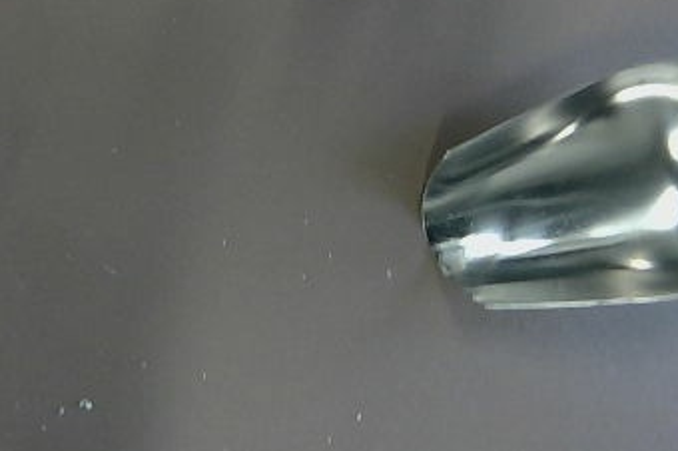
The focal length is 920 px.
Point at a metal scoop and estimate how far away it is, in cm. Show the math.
Location: (637, 188)
Edges: (659, 64), (675, 297)
Size in the image = √((675 − 659)² + (297 − 64)²) = 234 px
True size ≈ 9.9 cm
Distance from the camera = focal length × true size / size in the image = 920 × 9.9 / 234 = 38.9 cm
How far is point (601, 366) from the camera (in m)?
0.412
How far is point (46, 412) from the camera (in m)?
0.398
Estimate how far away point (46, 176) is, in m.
0.410
